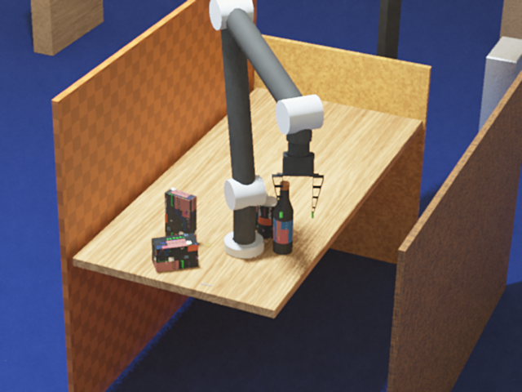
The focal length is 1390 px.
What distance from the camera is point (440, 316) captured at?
166.58 inches

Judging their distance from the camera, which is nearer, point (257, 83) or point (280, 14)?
point (257, 83)

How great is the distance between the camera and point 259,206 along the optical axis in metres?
4.21

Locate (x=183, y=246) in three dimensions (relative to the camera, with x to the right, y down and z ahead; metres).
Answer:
(-0.225, 0.147, 4.064)

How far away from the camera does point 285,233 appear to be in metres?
4.14

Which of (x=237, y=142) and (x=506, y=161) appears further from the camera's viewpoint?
(x=506, y=161)

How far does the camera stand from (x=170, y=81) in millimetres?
4552

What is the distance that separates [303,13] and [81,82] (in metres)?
3.73

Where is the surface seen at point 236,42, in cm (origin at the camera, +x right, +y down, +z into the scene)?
(-6.8, -43.4, 394.6)

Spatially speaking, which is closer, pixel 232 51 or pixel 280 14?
pixel 232 51

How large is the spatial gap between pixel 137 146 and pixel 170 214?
1.099 ft

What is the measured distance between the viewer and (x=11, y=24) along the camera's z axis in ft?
24.20

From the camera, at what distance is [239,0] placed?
3924 mm

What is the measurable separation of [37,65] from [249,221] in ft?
10.07

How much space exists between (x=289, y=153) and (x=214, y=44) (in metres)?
1.23

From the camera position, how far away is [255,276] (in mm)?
4073

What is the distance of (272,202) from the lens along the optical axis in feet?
13.83
